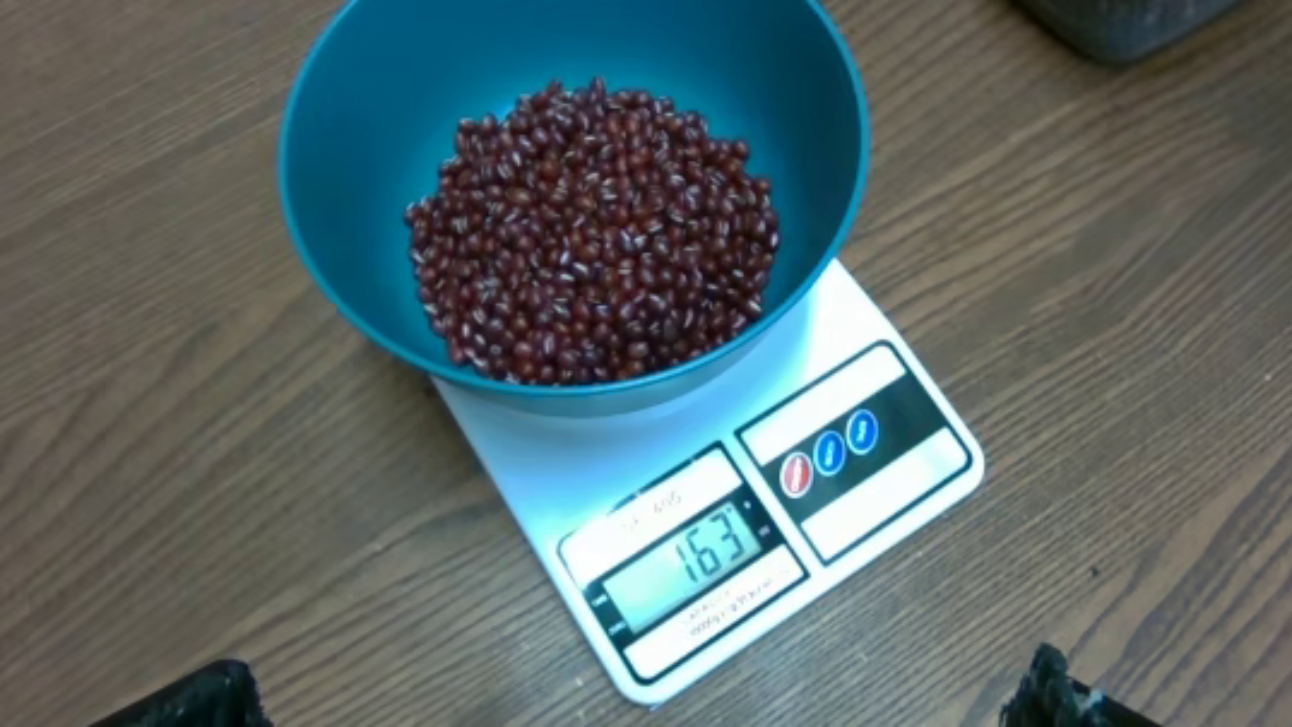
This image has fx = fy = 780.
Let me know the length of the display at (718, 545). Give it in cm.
That's around 5.2 centimetres.
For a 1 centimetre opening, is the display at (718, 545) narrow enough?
no
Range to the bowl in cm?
Depth: 26.4 centimetres.
